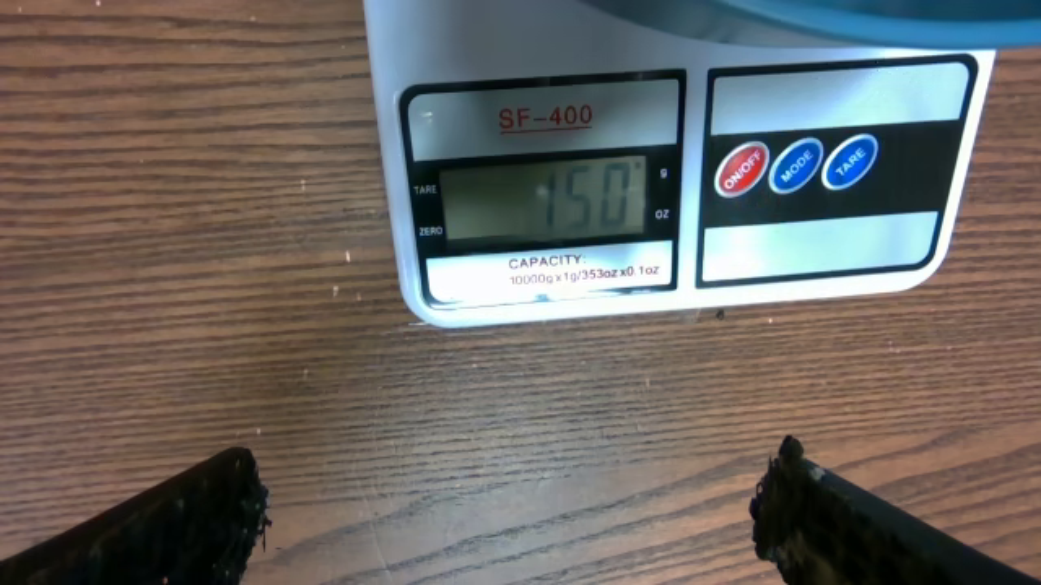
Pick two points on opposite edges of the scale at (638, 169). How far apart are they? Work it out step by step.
Physical span ≈ 15.2 cm
Edges: (383, 163), (966, 163)
Span in pixels = 966 - 383 = 583 px
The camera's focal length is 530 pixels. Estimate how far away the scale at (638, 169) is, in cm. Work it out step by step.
Distance = focal length * physical span / span in pixels = 530 * 15.2 / 583 = 13.8 cm
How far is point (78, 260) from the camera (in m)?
0.15
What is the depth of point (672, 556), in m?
0.18
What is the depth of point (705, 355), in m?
0.17
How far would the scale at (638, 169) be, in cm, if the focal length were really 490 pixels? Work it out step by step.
Distance = focal length * physical span / span in pixels = 490 * 15.2 / 583 = 12.8 cm
